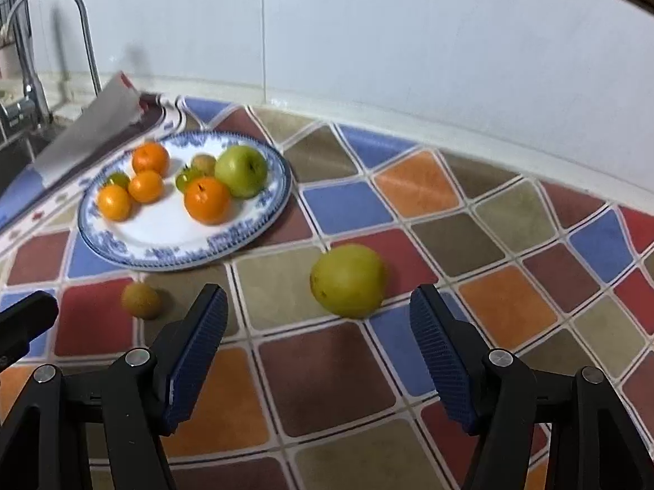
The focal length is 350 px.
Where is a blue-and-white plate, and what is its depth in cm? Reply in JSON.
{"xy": [258, 228], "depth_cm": 27.4}
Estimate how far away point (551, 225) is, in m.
0.290
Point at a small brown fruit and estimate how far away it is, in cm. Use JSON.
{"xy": [141, 300], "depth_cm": 20.3}
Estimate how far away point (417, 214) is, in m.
0.316
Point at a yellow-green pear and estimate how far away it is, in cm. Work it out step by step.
Pixel: (349, 281)
Opposite edges: (309, 275), (386, 285)
Span in pixels = sqrt((386 - 309)^2 + (285 - 275)^2) = 78 px
Physical span ≈ 4.9 cm
Depth = focal length * physical span / span in pixels = 350 * 4.9 / 78 = 22.0 cm
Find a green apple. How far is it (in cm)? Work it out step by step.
Pixel: (241, 170)
Opposite edges: (224, 150), (262, 190)
Span in pixels = sqrt((262 - 224)^2 + (190 - 150)^2) = 55 px
Physical span ≈ 5.1 cm
Depth = focal length * physical span / span in pixels = 350 * 5.1 / 55 = 32.5 cm
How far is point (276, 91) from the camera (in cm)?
39.9
